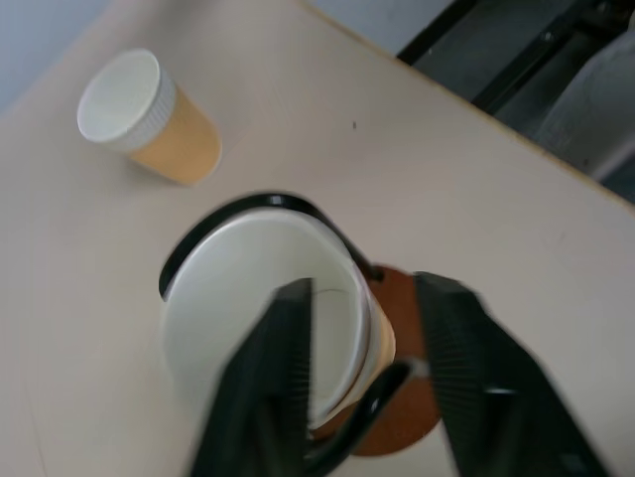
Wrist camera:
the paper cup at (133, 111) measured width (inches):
2.2
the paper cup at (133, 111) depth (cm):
23.7
